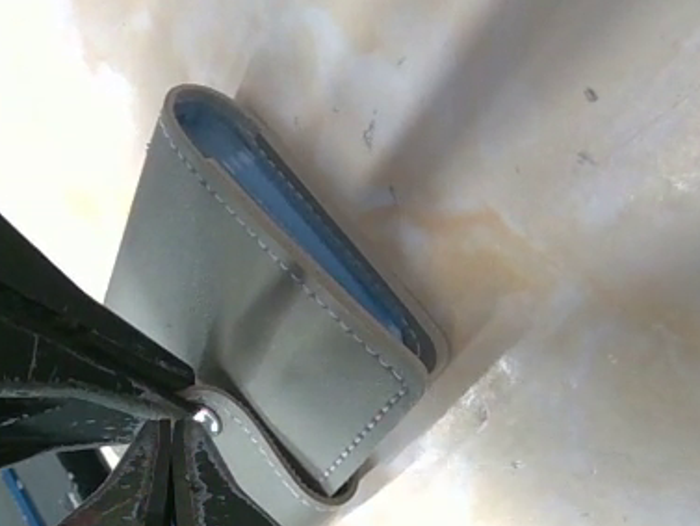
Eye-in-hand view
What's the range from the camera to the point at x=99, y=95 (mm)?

approximately 204 millimeters

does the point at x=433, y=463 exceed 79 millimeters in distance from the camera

yes

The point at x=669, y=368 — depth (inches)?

approximately 4.8 inches

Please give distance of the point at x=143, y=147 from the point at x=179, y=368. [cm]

approximately 6.4 centimeters

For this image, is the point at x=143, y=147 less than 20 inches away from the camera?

yes

